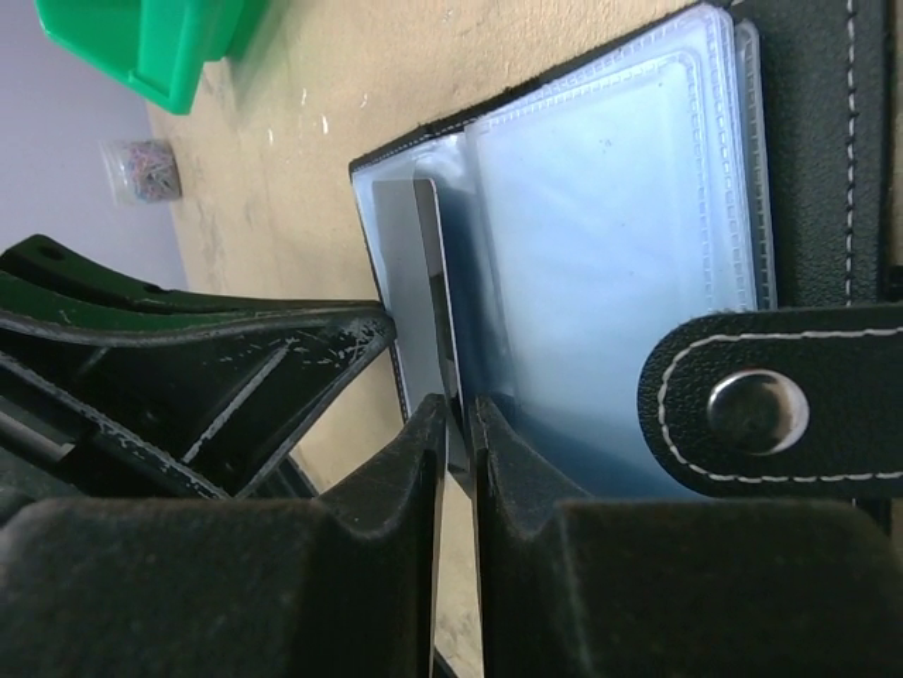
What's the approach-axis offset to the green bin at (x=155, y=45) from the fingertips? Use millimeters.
176 mm from the fingertips.
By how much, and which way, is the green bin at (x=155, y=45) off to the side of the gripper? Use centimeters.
Something like 13.5 cm left.
